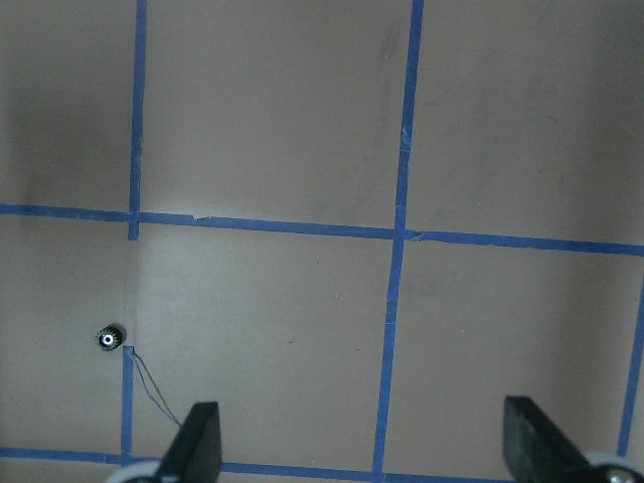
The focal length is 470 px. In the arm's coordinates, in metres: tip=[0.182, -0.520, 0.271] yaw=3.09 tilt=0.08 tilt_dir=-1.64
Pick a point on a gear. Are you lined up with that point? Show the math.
Gear: at (111, 337)
Going straight down, the gripper lands at: (337, 293)
Gap right in the image ≈ -0.212 m
Gap up in the image ≈ -0.036 m
Image right, in the arm's axes = (cos(yaw), sin(yaw)) = (cos(3.09), sin(3.09)) = (-0.999, 0.052)
Image up, in the arm's axes = (-sin(yaw), cos(yaw)) = (-0.052, -0.999)
Move = gap right · image right + gap up · image up = -0.212 · (-0.999, 0.052) + (-0.036) · (-0.052, -0.999) = (0.214, 0.025) m
Goal = tip + move = (0.182, -0.520) + (0.214, 0.025) = (0.396, -0.495) m
Distance to move = √(0.214² + 0.025²) = 0.215 m
Lined up (within 0.02 m)? 0.215 ≥ 0.02, so no
